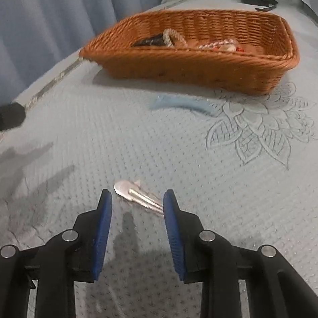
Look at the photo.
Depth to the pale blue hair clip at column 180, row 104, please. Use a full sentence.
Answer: Along the camera's viewing axis, the pale blue hair clip at column 180, row 104 is 22.9 cm out.
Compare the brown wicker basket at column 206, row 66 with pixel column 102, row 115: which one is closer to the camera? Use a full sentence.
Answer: Between the brown wicker basket at column 206, row 66 and pixel column 102, row 115, the one closer to the camera is the brown wicker basket at column 206, row 66.
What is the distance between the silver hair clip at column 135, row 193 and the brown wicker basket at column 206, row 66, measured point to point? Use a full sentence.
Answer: A straight line from the silver hair clip at column 135, row 193 to the brown wicker basket at column 206, row 66 would be 15.1 cm long.
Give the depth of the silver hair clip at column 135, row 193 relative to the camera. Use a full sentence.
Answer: The silver hair clip at column 135, row 193 has a depth from the camera of 15.9 cm.
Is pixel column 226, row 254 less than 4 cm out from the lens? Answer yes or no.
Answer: no
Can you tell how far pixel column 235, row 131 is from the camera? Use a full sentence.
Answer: Relative to the camera, pixel column 235, row 131 sits at a depth of 19.2 cm.
